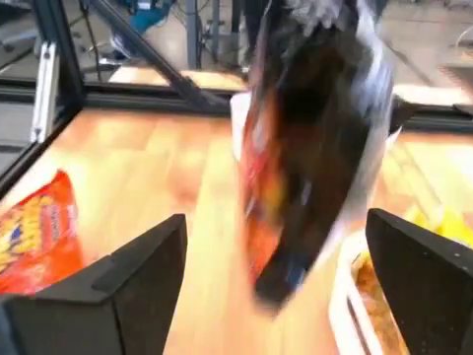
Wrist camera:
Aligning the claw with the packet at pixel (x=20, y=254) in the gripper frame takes 19 cm to the left and 9 cm down.
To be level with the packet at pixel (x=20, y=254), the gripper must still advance 12 cm.
